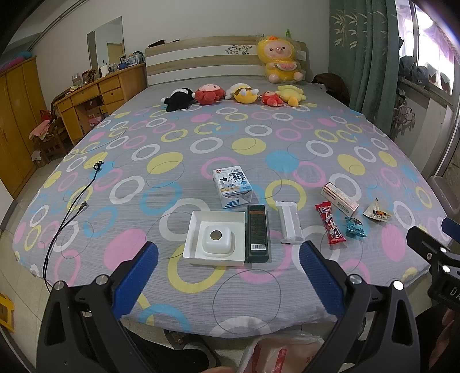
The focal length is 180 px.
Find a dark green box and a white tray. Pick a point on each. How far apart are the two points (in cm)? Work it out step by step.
Dark green box: at (258, 233), depth ≈ 30.0 cm
White tray: at (216, 238), depth ≈ 29.3 cm
Offset in the image plane ≈ 7.3 cm
Depth offset = 30.0 - 29.3 = 0.7 cm
Straight-line distance = √(offset in the image plane² + depth offset²) = √(7.3² + 0.7²) = 7.3 cm
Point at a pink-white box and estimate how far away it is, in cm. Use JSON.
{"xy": [339, 197], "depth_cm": 34.7}
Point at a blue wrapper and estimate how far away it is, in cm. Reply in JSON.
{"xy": [355, 227], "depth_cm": 28.5}
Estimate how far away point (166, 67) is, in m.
1.469
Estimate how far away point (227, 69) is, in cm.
152.3
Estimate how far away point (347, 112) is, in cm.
84.3
